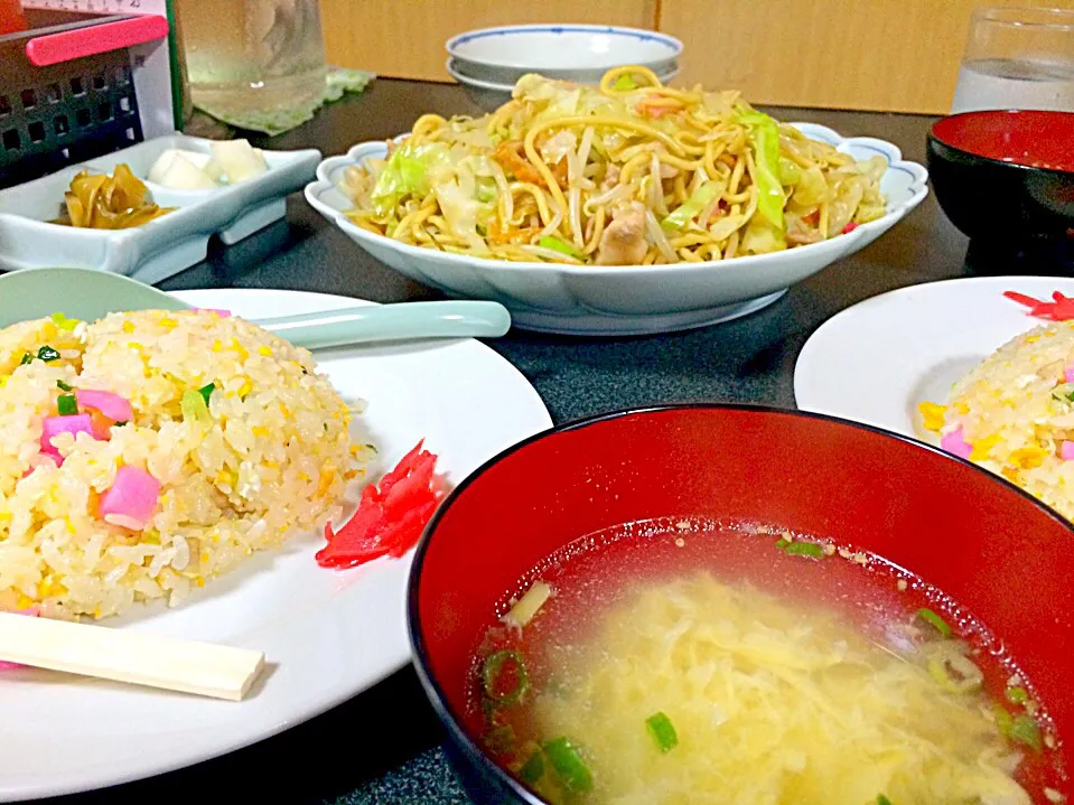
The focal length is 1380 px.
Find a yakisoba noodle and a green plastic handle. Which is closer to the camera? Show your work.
Yakisoba noodle: at (614, 178), depth ≈ 54.7 cm
Green plastic handle: at (392, 324), depth ≈ 49.2 cm
Depths: 49.2 < 54.7
Closer to the camera: green plastic handle
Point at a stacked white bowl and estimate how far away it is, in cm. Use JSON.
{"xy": [552, 56], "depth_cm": 84.2}
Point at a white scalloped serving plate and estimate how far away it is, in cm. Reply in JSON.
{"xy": [628, 284], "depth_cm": 49.2}
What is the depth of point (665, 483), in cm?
37.4
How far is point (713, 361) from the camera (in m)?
0.525
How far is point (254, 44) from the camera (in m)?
0.835
